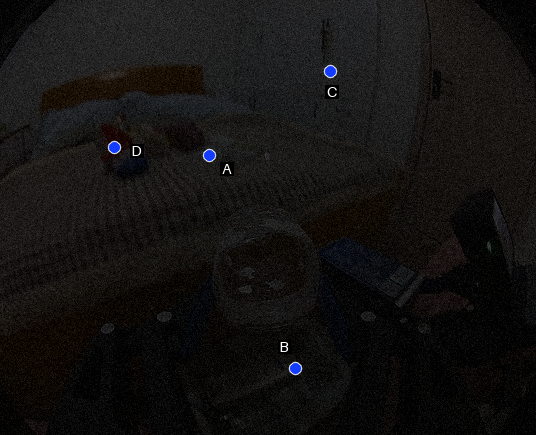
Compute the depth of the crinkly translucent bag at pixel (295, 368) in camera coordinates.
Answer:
37.4 cm
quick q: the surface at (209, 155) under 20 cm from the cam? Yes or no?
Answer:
No
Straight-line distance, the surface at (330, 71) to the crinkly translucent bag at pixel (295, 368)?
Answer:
168.7 cm
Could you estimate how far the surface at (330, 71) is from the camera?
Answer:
114.1 cm
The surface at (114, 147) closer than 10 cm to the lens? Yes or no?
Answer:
No
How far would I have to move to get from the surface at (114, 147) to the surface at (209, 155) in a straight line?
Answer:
16.6 cm
